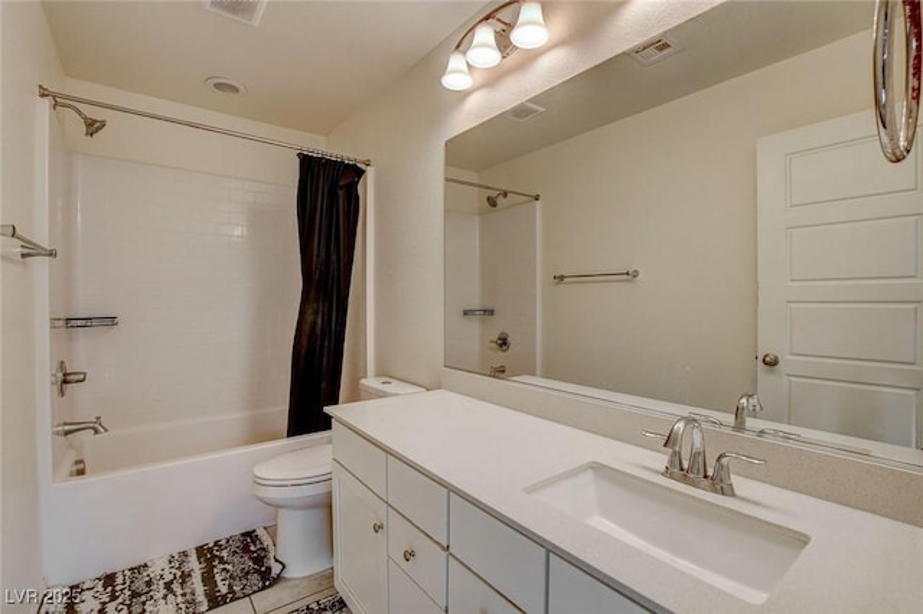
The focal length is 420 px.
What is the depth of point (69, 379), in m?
1.988
